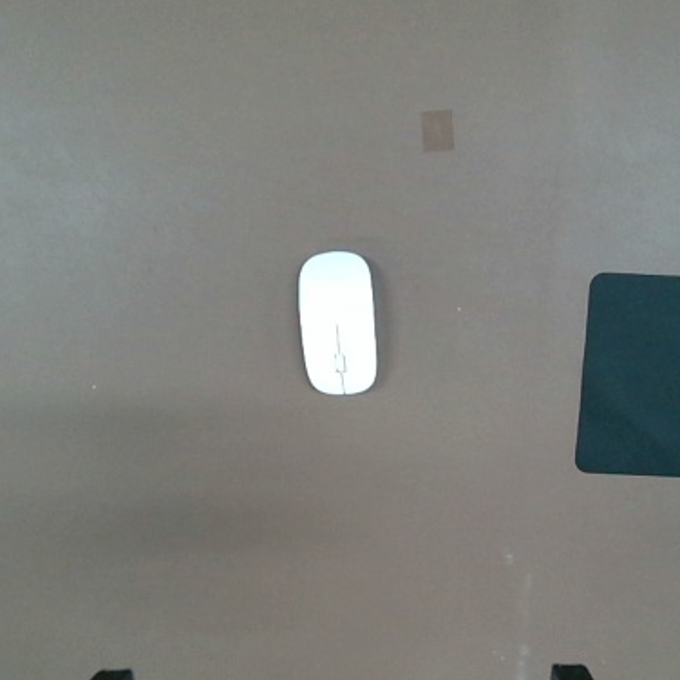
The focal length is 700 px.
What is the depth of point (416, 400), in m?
0.577
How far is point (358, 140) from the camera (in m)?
0.541
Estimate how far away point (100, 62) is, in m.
0.537
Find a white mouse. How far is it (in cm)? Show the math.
Pixel: (339, 335)
Opposite edges: (332, 251), (341, 392)
Size in pixels = √((341 − 332)² + (392 − 251)²) = 141 px
Actual size ≈ 11.1 cm
Depth = focal length × actual size ÷ size in pixels = 700 × 11.1 ÷ 141 = 55.1 cm
